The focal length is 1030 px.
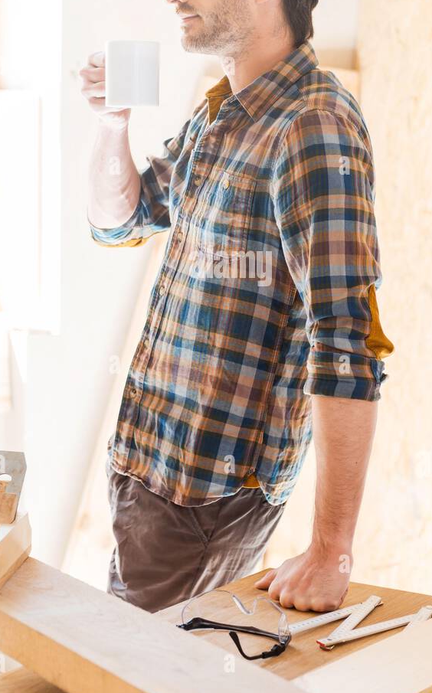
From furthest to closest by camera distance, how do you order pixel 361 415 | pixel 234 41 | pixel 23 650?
pixel 234 41, pixel 361 415, pixel 23 650

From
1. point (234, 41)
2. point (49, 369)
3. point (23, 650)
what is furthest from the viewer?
point (49, 369)

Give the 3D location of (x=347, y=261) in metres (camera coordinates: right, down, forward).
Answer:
(0.18, -0.11, 1.38)

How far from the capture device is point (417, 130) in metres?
2.70

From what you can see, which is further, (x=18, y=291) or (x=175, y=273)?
(x=18, y=291)

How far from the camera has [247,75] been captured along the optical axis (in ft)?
5.42

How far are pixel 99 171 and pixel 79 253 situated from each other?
2.28 ft

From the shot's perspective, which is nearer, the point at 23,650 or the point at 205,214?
the point at 23,650

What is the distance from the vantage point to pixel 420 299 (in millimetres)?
2726

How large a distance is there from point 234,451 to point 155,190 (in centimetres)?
56

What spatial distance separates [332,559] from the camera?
1.37 metres

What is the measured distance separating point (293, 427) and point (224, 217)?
1.10 feet

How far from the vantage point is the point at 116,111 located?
1.79 meters

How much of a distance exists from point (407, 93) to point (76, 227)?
3.13 feet

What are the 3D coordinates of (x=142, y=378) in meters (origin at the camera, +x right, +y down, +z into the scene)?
(-0.12, 0.05, 1.67)

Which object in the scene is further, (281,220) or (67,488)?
(67,488)

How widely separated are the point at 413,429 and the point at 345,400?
1.46 meters

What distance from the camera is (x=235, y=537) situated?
64.5 inches

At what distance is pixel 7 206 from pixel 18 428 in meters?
0.56

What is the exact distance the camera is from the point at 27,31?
2.53 metres

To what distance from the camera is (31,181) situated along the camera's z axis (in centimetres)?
255

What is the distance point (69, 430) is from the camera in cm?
261

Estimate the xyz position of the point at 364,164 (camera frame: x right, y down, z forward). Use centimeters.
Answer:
(21, -26, 144)
